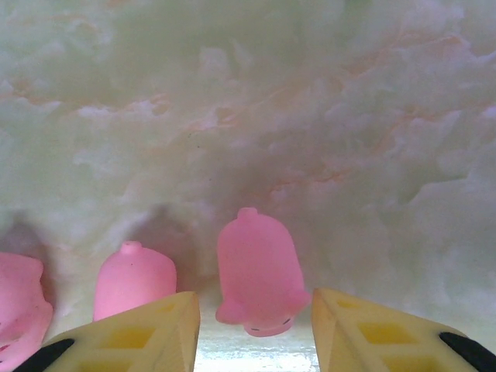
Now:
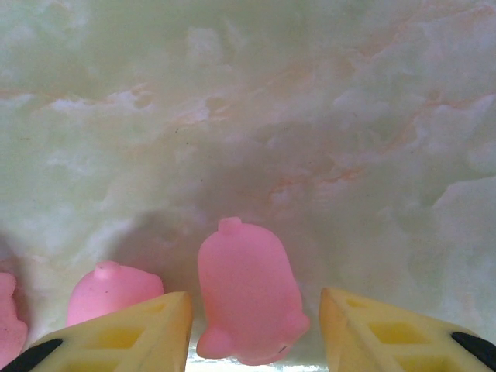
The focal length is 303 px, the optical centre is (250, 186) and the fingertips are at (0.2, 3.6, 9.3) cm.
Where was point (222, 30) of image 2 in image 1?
[230, 50]
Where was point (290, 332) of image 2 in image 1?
[293, 306]
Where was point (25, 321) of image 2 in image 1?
[51, 302]
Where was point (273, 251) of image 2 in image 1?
[281, 238]
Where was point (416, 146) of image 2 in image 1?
[395, 152]
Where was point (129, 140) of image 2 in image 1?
[147, 143]
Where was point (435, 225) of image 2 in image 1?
[411, 220]
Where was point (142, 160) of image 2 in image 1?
[158, 161]
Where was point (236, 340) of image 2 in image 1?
[248, 311]
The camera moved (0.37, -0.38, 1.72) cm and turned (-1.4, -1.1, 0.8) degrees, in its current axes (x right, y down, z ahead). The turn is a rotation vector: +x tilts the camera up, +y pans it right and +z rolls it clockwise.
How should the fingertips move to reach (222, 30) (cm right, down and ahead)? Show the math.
In image 1: (230, 50)
Lens distortion: small
Without the rotation = (230, 50) rotated by (1.4, 1.1, -0.8) degrees = (234, 41)
Parallax in x = 234 − 222 = 12 px
Pixels from centre = 234 − 250 = -16 px
Depth = (focal length × move right − pixels from centre × move ahead) / parallax = (303 × 0.37 − (-16) × 1.72) / 12 = (112.11 − (-27.52)) / 12 = 139.63 / 12 = 11.6 cm
Right of the camera = (x − centre x) × depth / focal length = (222 − 250) × 11.6 / 303 = -1.1 cm
Down from the camera = (y − centre y) × depth / focal length = (30 − 186) × 11.6 / 303 = -6.0 cm
Offset = (right, down, depth) − fingertips = (-1.1, -6.0, 11.6) − (0.2, 3.6, 9.3) = (-1.3, -9.6, 2.3) cm
Would the fingertips close on that exact spot? no
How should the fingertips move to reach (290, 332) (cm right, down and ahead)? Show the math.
In image 1: (293, 306)
Lens distortion: small
Without the rotation = (293, 306) rotated by (1.4, 1.1, -0.8) degrees = (300, 297)
Parallax in y = 297 − 332 = -35 px
Pixels from centre = 297 − 186 = 111 px
Depth = (focal length × move down − pixels from centre × move ahead) / parallax = (303 × (-0.38) − 111 × 1.72) / (-35) = (-115.14 − 190.92) / (-35) = -306.06 / (-35) = 8.7 cm
Right of the camera = (x − centre x) × depth / focal length = (290 − 250) × 8.7 / 303 = 1.1 cm
Down from the camera = (y − centre y) × depth / focal length = (332 − 186) × 8.7 / 303 = 4.2 cm
Offset = (right, down, depth) − fingertips = (1.1, 4.2, 8.7) − (0.2, 3.6, 9.3) = (0.9, 0.6, -0.6) cm
Would the fingertips close on that exact spot? yes
